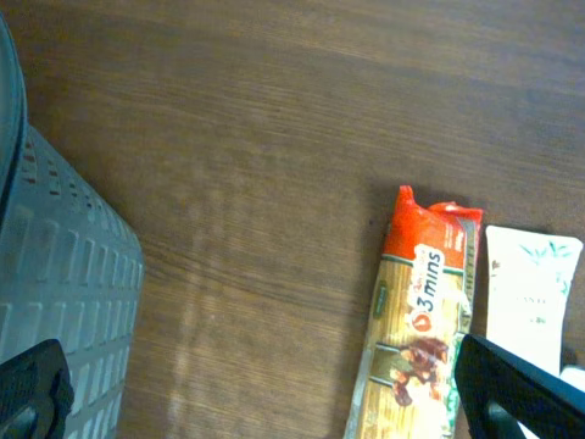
Prompt: need distance pixel x=138, y=17 to pixel x=187, y=382
Give it in centimeters. Tell me briefly.
Response: Close to 39.5 centimeters.

Prompt: need distance pixel x=189, y=245 to pixel x=375, y=255
Give it in centimeters. Tell me briefly.
Response: Close to 18.0 centimeters.

Prompt: need distance pixel x=268, y=185 to pixel x=358, y=146
Give it in centimeters. Tell me briefly.
Response: Close to 10.0 centimeters.

Prompt: Pixel x=358, y=146 and pixel x=187, y=382: which is further from the camera? Tell me briefly.
Response: Looks like pixel x=358, y=146.

Prompt: What distance is pixel x=189, y=245 from the camera at in centimeters? Answer in a sentence.
Response: It's 38.1 centimeters away.

